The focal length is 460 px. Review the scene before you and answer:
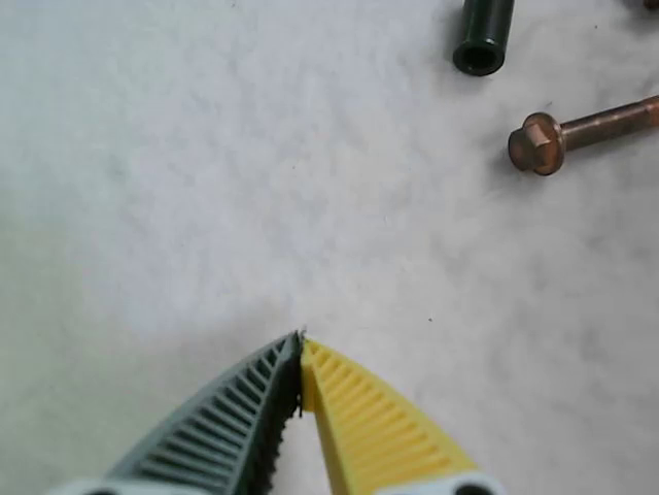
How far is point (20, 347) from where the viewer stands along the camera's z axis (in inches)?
6.02

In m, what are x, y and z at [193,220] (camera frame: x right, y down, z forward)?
(-0.048, -0.010, 0.162)

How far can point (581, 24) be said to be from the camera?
18.0 centimetres

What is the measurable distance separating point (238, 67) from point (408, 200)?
0.280ft

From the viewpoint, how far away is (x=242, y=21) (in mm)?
191

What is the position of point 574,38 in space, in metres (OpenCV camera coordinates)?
(0.093, -0.080, 0.178)

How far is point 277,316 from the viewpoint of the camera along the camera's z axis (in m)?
0.150

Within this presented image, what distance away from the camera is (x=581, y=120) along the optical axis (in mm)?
157

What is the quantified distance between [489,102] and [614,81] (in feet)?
0.150

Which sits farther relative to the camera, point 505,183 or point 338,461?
point 505,183

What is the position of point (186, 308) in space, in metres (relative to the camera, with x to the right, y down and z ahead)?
(-0.048, 0.020, 0.153)

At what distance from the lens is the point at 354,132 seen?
0.556 ft

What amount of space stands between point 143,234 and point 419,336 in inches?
3.93

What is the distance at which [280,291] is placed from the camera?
15.3 centimetres

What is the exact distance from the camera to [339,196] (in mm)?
162

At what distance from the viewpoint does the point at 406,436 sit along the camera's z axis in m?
0.090

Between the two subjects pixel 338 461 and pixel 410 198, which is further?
pixel 410 198

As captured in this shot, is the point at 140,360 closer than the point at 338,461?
No

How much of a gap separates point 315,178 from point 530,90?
0.086 meters

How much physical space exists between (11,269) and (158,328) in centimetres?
5.8

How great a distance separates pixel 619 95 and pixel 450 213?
0.077 meters
